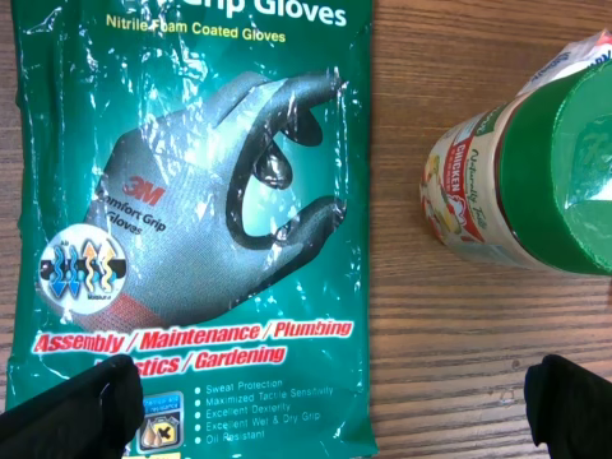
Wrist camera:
Q: Say how far the surface at (59, 45) is from the surface at (225, 202).
A: My estimate is 8 cm.
Q: Where along the depth axis is the surface at (304, 301), counting from the camera?
A: Around 17 cm.
Q: Estimate how far the surface at (168, 412) lies from the surface at (304, 301) in the physical scene.
A: The distance is about 6 cm.
